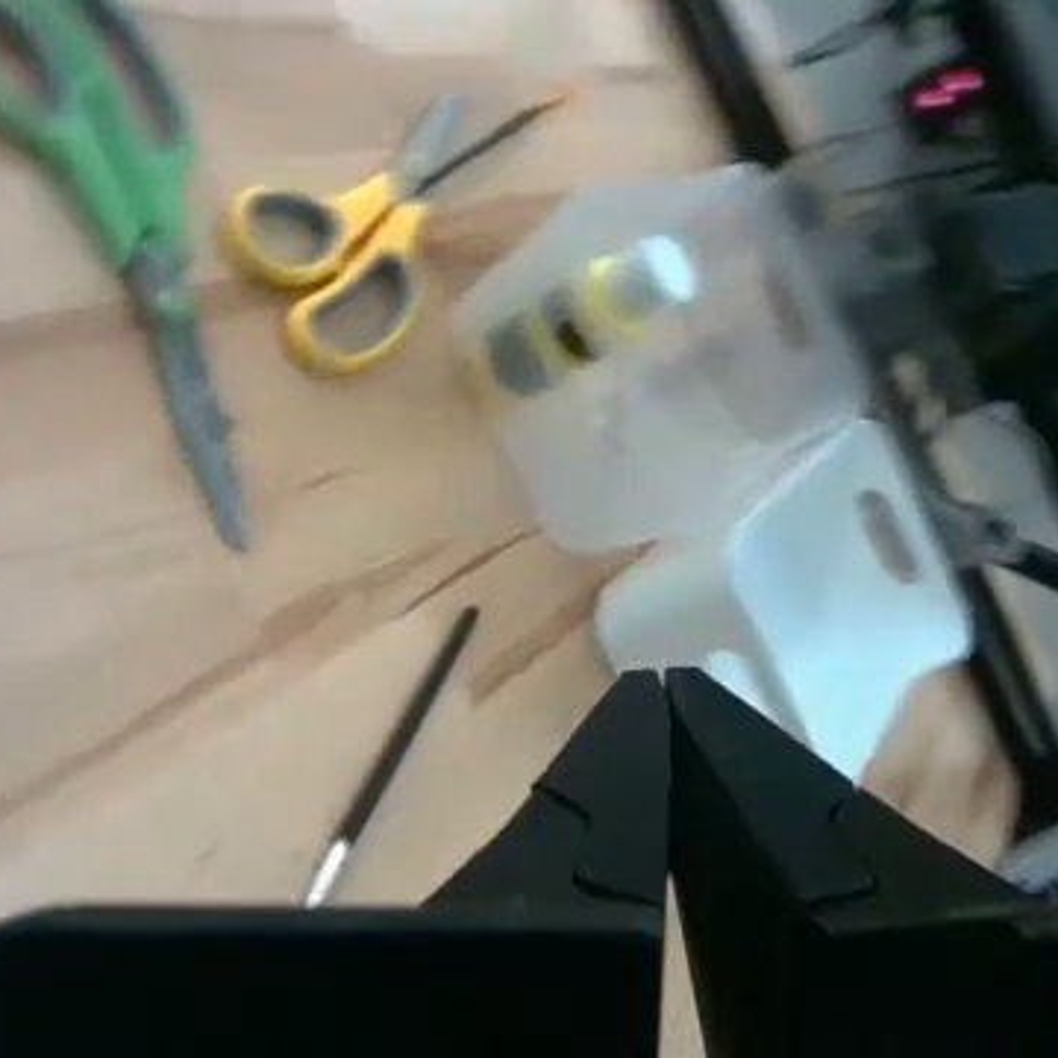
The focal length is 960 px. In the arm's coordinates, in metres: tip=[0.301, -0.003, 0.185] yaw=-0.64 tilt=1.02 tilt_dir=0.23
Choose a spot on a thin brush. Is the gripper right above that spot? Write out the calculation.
Thin brush: pixel (395, 750)
Spot straight below the gripper: (42, 814)
Gap right in the image ≈ 0.108 m
Gap up in the image ≈ 0.028 m
Image right, in the arm's axes = (cos(yaw), sin(yaw)) = (cos(-0.64), sin(-0.64)) = (0.802, -0.597)
Image up, in the arm's axes = (-sin(yaw), cos(yaw)) = (0.597, 0.802)
Move = gap right · image right + gap up · image up = 0.108 · (0.802, -0.597) + 0.028 · (0.597, 0.802) = (0.103, -0.042) m
Target = tip + move = (0.301, -0.003) + (0.103, -0.042) = (0.404, -0.045) m
Length of the move = √(0.103² + (-0.042)²) = 0.111 m
Lined up (within 0.02 m)? 0.111 ≥ 0.02, so no
